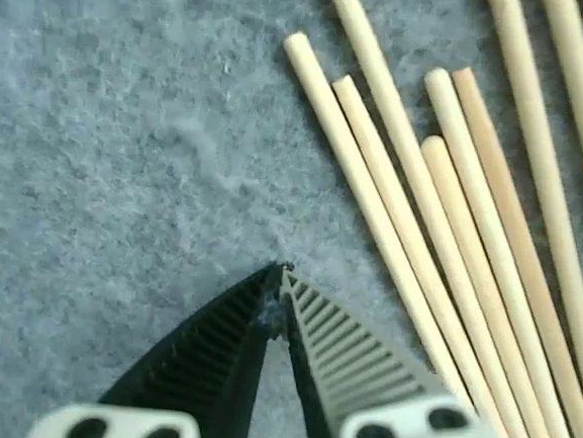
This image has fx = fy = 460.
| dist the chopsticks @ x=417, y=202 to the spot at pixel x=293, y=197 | 3 cm |
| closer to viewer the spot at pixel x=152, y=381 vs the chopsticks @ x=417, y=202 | the spot at pixel x=152, y=381 |
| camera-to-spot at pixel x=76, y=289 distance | 13 cm |
